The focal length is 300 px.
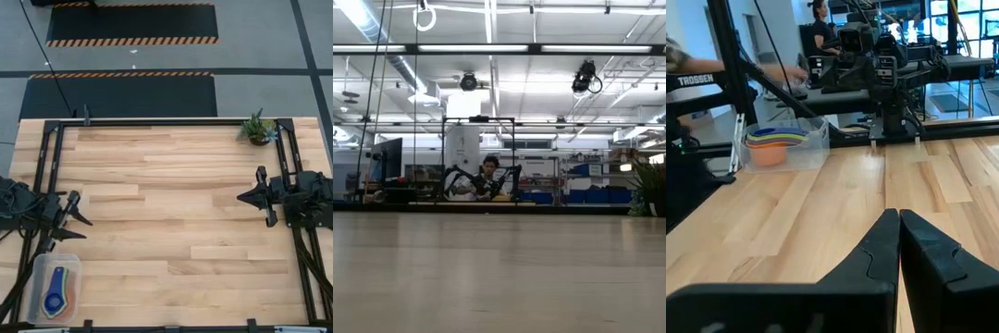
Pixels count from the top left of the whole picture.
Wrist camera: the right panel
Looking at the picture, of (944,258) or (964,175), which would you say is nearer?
(944,258)

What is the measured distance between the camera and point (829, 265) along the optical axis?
35.7 cm

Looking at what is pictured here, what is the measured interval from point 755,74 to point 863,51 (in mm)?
286

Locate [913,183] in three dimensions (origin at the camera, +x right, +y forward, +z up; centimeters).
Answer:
(14.5, 52.1, -3.1)

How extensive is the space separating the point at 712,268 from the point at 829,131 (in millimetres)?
448

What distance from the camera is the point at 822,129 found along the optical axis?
0.66 metres

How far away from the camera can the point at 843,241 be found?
39.5 cm

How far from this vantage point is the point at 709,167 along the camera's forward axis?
0.89 meters

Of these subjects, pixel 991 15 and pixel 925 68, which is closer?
pixel 925 68

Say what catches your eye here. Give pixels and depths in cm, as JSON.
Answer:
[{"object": "cups", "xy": [773, 140], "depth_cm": 66.7}, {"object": "basket", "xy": [810, 147], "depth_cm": 65.4}]

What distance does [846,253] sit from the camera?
0.37m

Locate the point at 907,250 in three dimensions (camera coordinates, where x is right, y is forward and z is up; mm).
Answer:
(22, 84, -24)

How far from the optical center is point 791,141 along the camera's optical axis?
66.2cm

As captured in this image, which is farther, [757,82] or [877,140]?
[757,82]

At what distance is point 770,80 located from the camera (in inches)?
29.16

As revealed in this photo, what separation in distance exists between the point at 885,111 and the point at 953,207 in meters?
0.36

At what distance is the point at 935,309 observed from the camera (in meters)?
0.06

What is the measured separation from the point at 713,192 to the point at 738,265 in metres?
0.26
